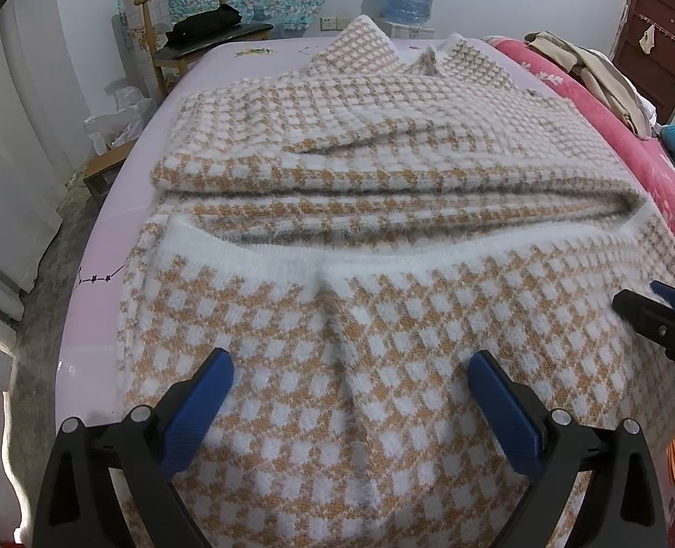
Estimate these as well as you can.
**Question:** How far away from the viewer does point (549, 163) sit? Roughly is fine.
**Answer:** Somewhere near 5in.

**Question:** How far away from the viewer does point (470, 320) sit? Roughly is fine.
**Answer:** Somewhere near 4in.

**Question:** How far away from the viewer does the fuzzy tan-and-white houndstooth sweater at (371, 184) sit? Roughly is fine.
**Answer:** Somewhere near 5in.

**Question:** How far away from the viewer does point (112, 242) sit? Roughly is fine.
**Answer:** Somewhere near 6in.

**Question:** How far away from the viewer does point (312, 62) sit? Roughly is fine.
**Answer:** Somewhere near 9in.

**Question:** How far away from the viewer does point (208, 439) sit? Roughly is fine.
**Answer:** Somewhere near 3in.

